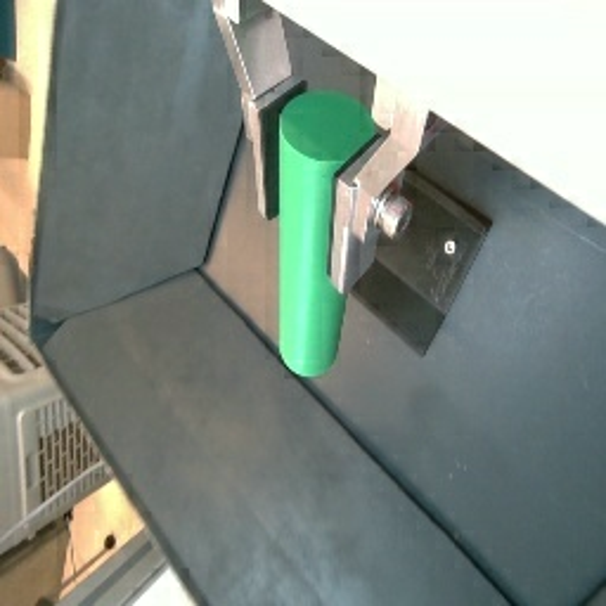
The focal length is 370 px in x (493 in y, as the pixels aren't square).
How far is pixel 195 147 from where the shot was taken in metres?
0.453

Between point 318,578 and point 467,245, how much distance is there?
0.951ft

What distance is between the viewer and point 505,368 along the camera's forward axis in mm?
341

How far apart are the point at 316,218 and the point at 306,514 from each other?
337 millimetres

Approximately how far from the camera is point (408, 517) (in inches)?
15.40

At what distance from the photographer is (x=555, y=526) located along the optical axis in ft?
1.108

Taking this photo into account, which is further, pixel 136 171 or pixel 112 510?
pixel 112 510

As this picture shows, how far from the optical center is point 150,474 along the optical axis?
0.431 m

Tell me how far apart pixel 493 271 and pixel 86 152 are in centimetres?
45.8

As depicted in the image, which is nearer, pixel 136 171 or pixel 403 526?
pixel 403 526

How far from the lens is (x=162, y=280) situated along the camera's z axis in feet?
1.705

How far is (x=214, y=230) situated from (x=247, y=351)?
134 millimetres

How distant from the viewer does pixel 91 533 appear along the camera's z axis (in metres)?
2.323

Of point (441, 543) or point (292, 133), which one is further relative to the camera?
point (441, 543)

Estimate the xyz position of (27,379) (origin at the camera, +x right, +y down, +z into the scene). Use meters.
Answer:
(-0.670, 0.144, 0.911)

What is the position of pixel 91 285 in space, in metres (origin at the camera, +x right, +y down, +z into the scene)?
(-0.283, -0.018, 0.507)

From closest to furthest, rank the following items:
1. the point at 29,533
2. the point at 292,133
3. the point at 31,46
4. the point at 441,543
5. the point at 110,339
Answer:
the point at 292,133
the point at 441,543
the point at 110,339
the point at 29,533
the point at 31,46

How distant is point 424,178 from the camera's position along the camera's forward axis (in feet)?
1.101

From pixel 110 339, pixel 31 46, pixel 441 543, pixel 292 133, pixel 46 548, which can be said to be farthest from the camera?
pixel 46 548

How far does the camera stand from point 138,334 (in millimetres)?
499

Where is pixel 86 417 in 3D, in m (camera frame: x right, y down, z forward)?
(-0.266, 0.109, 0.465)

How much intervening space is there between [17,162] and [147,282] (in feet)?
5.247

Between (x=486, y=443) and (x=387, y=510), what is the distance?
115mm
